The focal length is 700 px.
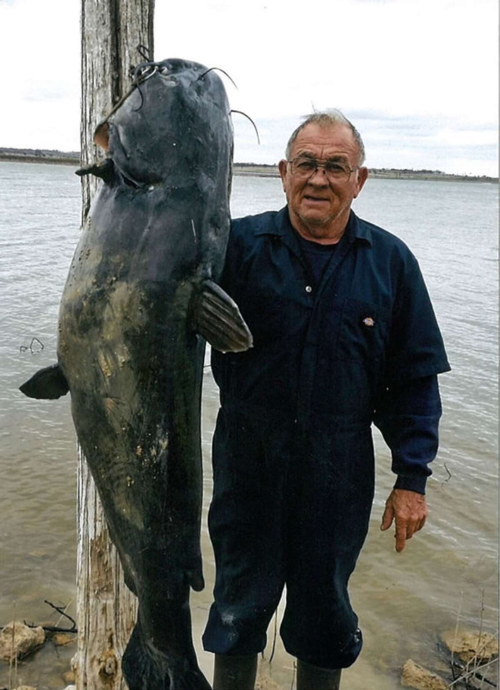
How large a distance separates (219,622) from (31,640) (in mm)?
1807

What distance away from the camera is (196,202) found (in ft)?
7.13

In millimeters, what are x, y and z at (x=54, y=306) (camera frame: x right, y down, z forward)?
(-3617, -718, 12898)

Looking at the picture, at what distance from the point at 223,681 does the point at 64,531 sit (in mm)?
3252

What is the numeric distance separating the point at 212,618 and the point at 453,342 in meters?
10.1

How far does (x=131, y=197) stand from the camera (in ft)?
7.06

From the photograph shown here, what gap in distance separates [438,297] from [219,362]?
45.5 ft

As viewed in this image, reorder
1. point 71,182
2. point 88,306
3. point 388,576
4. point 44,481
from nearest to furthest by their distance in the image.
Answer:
point 88,306, point 388,576, point 44,481, point 71,182

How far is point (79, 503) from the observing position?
288 cm

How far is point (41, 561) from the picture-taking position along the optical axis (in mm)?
5305

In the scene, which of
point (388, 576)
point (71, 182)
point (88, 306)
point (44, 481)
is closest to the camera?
point (88, 306)

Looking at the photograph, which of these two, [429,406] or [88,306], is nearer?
[88,306]

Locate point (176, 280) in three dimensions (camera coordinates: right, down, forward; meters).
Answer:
(-0.23, -0.20, 2.14)

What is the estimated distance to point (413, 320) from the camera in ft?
9.09

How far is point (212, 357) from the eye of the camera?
284 centimetres

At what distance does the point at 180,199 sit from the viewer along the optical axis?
2150 mm

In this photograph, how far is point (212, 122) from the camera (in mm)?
2170

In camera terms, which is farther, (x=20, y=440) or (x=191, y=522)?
(x=20, y=440)

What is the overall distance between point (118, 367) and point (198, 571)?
75 cm

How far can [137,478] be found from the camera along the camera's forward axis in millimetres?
2232

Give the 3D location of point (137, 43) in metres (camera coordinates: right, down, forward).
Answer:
(-0.41, -1.09, 2.53)

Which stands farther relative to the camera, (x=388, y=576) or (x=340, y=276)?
(x=388, y=576)

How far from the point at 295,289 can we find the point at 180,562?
108cm
